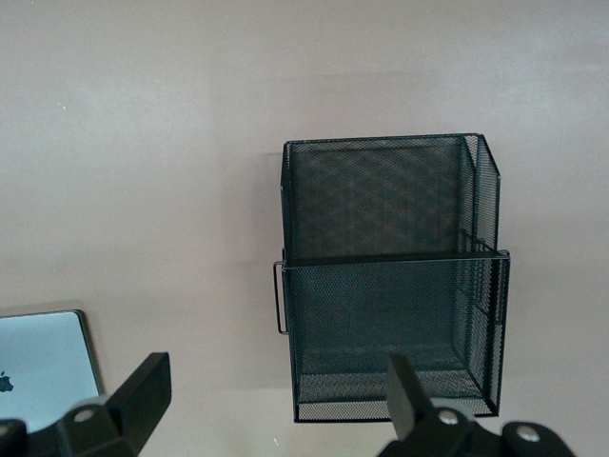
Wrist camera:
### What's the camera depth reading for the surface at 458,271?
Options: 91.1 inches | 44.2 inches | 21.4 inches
21.4 inches

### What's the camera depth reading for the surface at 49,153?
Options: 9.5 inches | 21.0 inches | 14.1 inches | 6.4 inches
21.0 inches

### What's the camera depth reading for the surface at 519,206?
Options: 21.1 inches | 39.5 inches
21.1 inches

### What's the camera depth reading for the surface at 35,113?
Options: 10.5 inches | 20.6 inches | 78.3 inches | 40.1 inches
20.6 inches

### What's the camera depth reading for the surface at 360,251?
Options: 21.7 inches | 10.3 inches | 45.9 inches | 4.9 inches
21.7 inches

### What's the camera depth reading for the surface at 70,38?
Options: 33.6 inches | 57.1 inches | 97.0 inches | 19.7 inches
19.7 inches

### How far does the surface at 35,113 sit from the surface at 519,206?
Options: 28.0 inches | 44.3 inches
28.0 inches

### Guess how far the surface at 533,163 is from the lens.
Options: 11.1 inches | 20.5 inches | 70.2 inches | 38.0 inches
20.5 inches

